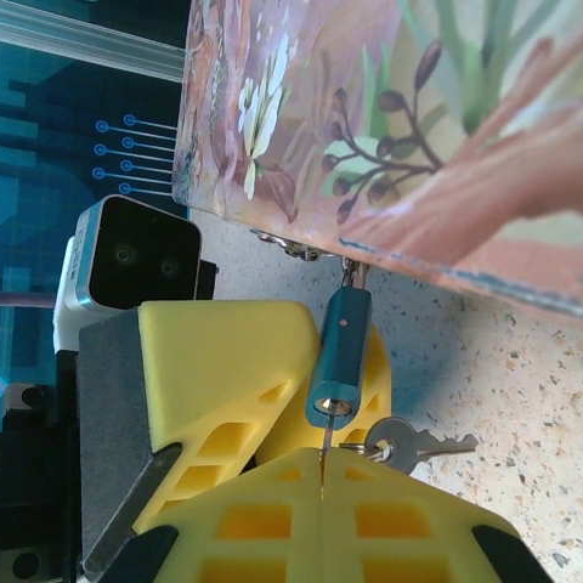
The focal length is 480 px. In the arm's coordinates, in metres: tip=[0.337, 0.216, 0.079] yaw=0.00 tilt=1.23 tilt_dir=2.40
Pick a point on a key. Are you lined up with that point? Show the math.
Key: at (406, 446)
Spot straight below the gripper: (571, 454)
Error right in the image ~ -0.022 m
Error up in the image ~ 0.002 m
Image right, in the arm's axes = (cos(yaw), sin(yaw)) = (cos(0.00), sin(0.00)) = (1.000, 0.000)
Image up, in the arm's axes = (-sin(yaw), cos(yaw)) = (0.000, 1.000)
Move = error right * image right + error up * image up = -0.022 * (1.000, 0.000) + 0.002 * (0.000, 1.000) = (-0.022, 0.002) m
Goal = tip + move = (0.337, 0.216) + (-0.022, 0.002) = (0.315, 0.218) m
Length of the move = sqrt((-0.022)**2 + 0.002**2) = 0.022 m
Lined up (within 0.02 m)? 0.022 >= 0.02, so no
